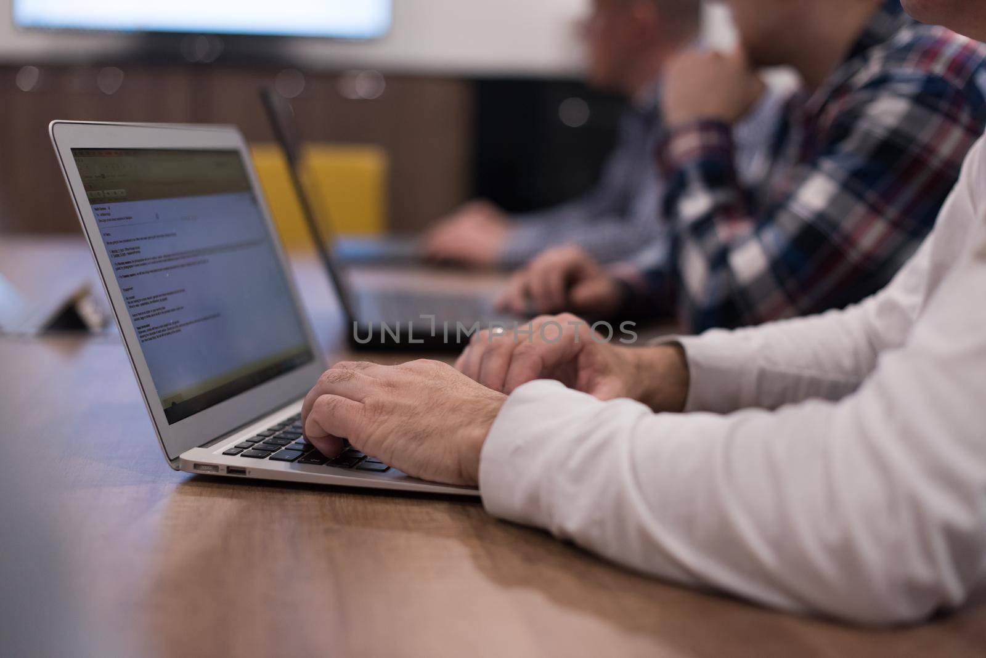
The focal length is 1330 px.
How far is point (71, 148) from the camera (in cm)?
82.8
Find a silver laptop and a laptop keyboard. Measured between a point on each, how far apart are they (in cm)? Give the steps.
Silver laptop: pixel (206, 302), depth ≈ 90.4 cm
Laptop keyboard: pixel (300, 449), depth ≈ 85.8 cm
Gap in the image plane ≈ 11.9 cm
Depth gap = 90.4 - 85.8 = 4.6 cm
Total distance = √(gap in the image plane² + depth gap²) = √(11.9² + 4.6²) = 12.8 cm
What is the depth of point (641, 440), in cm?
75.7
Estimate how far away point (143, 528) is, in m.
0.773
